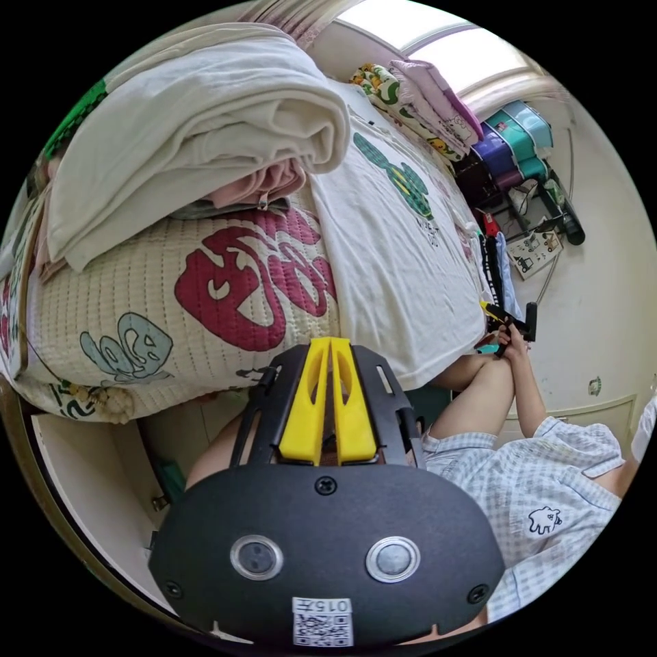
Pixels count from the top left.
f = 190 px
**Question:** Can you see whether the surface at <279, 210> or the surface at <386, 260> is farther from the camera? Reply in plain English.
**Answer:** The surface at <386, 260> is the farther one.

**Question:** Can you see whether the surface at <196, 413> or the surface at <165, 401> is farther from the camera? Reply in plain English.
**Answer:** The surface at <196, 413> is the farther one.

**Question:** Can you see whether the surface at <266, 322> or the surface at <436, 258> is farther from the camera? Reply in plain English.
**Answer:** The surface at <436, 258> is the farther one.

